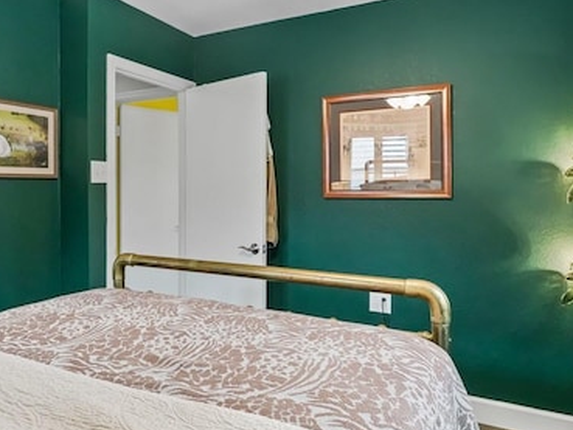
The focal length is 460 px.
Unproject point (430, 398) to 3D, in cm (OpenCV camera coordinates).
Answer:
(33, 43, 113)

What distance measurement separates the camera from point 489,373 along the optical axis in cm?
270

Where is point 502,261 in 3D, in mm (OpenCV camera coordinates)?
(1159, 245, 2629)

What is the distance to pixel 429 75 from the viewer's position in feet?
8.96

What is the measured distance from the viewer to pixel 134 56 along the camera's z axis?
110 inches

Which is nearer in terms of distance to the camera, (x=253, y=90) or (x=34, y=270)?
(x=34, y=270)

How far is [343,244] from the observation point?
298 cm

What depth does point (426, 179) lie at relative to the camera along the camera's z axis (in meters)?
2.76

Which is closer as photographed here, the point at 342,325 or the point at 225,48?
the point at 342,325

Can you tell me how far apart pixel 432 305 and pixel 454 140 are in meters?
1.50

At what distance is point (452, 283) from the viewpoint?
274 centimetres

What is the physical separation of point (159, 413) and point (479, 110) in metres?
2.40

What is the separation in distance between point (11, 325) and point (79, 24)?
1.85 metres

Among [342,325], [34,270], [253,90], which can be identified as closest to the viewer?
[342,325]

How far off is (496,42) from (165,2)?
1.95 m

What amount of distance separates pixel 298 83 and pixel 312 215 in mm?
897

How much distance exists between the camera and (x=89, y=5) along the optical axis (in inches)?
97.0

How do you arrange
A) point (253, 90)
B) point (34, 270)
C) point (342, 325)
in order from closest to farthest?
1. point (342, 325)
2. point (34, 270)
3. point (253, 90)

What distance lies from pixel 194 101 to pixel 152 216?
123cm

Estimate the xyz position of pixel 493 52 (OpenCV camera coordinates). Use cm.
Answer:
(113, -91, 260)

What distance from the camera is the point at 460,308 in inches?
108

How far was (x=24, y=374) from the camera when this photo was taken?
102 centimetres
